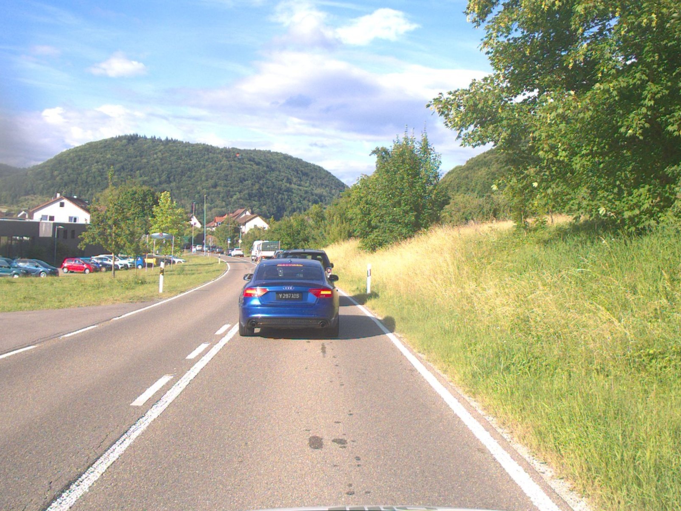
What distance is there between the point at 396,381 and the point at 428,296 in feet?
40.0

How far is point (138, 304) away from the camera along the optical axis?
1976 cm

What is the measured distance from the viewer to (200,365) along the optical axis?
30.3ft

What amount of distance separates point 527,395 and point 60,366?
234 inches

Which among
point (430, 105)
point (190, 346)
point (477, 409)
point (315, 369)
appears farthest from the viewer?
point (430, 105)

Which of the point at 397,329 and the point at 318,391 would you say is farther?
the point at 397,329

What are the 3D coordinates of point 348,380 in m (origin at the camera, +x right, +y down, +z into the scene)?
(0.10, 1.44, 8.32)

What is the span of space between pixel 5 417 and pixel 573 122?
11493 millimetres

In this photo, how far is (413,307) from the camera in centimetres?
1757

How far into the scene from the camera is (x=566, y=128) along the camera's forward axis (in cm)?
1676

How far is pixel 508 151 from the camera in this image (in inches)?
661

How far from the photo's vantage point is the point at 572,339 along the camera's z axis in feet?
30.5

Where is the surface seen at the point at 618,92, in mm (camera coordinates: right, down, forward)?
(5373, -3002, 13206)

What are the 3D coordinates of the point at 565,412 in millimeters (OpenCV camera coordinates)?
(1846, 1226, 5625)

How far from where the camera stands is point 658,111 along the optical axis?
1364cm

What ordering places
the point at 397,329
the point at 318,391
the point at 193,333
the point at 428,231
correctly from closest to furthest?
the point at 318,391, the point at 193,333, the point at 397,329, the point at 428,231

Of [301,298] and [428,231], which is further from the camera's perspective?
[428,231]

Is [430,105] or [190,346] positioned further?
[430,105]

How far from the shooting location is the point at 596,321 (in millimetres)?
9546

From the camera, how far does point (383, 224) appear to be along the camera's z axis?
4676 centimetres

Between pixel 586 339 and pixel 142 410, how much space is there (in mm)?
5226

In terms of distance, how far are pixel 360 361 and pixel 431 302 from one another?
27.1 feet

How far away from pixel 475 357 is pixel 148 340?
5891 mm
